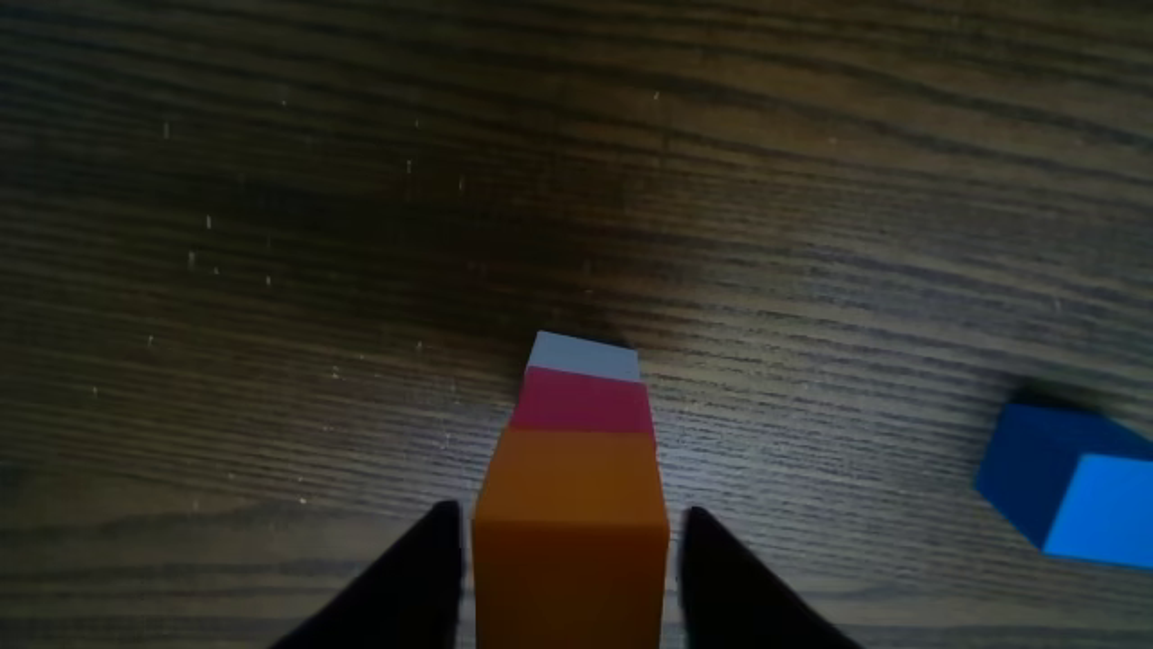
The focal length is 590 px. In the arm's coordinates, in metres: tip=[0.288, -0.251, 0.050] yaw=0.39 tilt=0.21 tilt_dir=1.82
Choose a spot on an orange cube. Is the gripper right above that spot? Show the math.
Orange cube: pixel (568, 523)
Going straight down, the gripper lands at: (565, 542)
Error right in the picture: about 0.001 m
Error up in the picture: about 0.015 m
Picture right, in the arm's axes = (cos(yaw), sin(yaw)) = (cos(0.39), sin(0.39)) = (0.925, 0.380)
Picture up, in the arm's axes = (-sin(yaw), cos(yaw)) = (-0.380, 0.925)
Move = error right * picture right + error up * picture up = 0.001 * (0.925, 0.380) + 0.015 * (-0.380, 0.925) = (-0.005, 0.014) m
Target = tip + move = (0.288, -0.251) + (-0.005, 0.014) = (0.283, -0.237) m
Distance to move = sqrt((-0.005)^2 + 0.014^2) = 0.015 m
Lined up (within 0.02 m)? 0.015 < 0.02, so yes
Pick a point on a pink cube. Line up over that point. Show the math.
Pink cube: pixel (581, 401)
Going straight down, the gripper lands at: (565, 542)
Error right in the picture: about 0.002 m
Error up in the picture: about 0.016 m
Picture right, in the arm's axes = (cos(yaw), sin(yaw)) = (cos(0.39), sin(0.39)) = (0.925, 0.380)
Picture up, in the arm's axes = (-sin(yaw), cos(yaw)) = (-0.380, 0.925)
Move = error right * picture right + error up * picture up = 0.002 * (0.925, 0.380) + 0.016 * (-0.380, 0.925) = (-0.004, 0.016) m
Target = tip + move = (0.288, -0.251) + (-0.004, 0.016) = (0.284, -0.235) m
Distance to move = sqrt((-0.004)^2 + 0.016^2) = 0.016 m
Already lined up (within 0.02 m)? 0.016 < 0.02, so yes
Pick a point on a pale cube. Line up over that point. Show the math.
Pale cube: pixel (584, 354)
Going straight down, the gripper lands at: (565, 542)
Error right in the picture: about 0.003 m
Error up in the picture: about 0.017 m
Picture right, in the arm's axes = (cos(yaw), sin(yaw)) = (cos(0.39), sin(0.39)) = (0.925, 0.380)
Picture up, in the arm's axes = (-sin(yaw), cos(yaw)) = (-0.380, 0.925)
Move = error right * picture right + error up * picture up = 0.003 * (0.925, 0.380) + 0.017 * (-0.380, 0.925) = (-0.004, 0.017) m
Target = tip + move = (0.288, -0.251) + (-0.004, 0.017) = (0.284, -0.234) m
Distance to move = sqrt((-0.004)^2 + 0.017^2) = 0.017 m
Already lined up (within 0.02 m)? 0.017 < 0.02, so yes
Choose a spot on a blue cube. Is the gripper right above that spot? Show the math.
Blue cube: pixel (1072, 487)
Going straight down, the gripper lands at: (565, 542)
Error right in the picture: about 0.109 m
Error up in the picture: about -0.008 m (measured in the arm's xy plane; from this camera angle, the point appears above the landing spot)
Picture right, in the arm's axes = (cos(yaw), sin(yaw)) = (cos(0.39), sin(0.39)) = (0.925, 0.380)
Picture up, in the arm's axes = (-sin(yaw), cos(yaw)) = (-0.380, 0.925)
Move = error right * picture right + error up * picture up = 0.109 * (0.925, 0.380) + (-0.008) * (-0.380, 0.925) = (0.104, 0.034) m
Target = tip + move = (0.288, -0.251) + (0.104, 0.034) = (0.392, -0.217) m
Distance to move = sqrt(0.104^2 + 0.034^2) = 0.109 m
Lined up (within 0.02 m)? 0.109 >= 0.02, so no
